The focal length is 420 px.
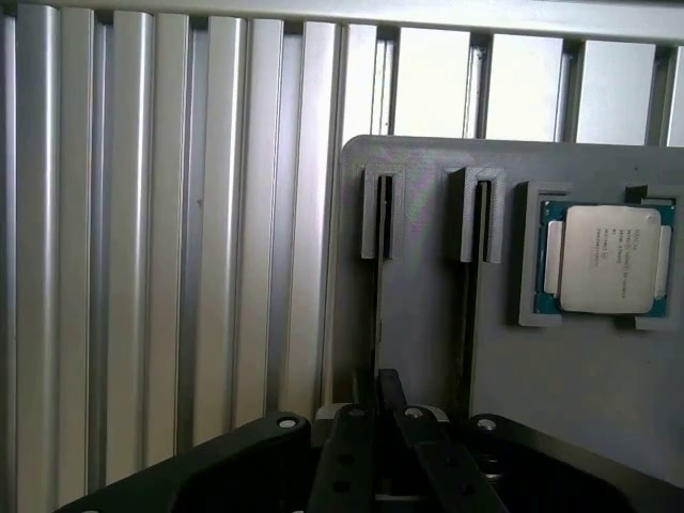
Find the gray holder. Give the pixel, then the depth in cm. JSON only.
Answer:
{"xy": [599, 386], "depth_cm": 18.1}

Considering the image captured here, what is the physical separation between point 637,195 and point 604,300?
4.6 cm

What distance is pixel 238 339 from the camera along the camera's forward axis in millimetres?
185

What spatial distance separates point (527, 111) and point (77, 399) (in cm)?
23.4

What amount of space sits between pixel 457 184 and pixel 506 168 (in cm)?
2.7

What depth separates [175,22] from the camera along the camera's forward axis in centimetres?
17.6

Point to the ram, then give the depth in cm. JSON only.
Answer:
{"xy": [376, 310], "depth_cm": 17.4}

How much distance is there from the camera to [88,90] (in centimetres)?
17.8

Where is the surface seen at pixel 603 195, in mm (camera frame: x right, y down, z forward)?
(111, -28, 176)

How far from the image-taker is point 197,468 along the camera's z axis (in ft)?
0.270

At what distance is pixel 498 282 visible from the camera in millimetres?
178

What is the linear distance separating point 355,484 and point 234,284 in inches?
4.83

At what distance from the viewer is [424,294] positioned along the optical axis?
179 millimetres

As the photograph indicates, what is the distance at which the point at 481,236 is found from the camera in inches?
6.14

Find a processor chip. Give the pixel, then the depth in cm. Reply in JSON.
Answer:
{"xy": [608, 260], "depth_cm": 16.4}

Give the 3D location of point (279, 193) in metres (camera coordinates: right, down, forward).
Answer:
(-0.027, -0.029, 0.182)

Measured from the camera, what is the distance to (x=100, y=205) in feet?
0.596
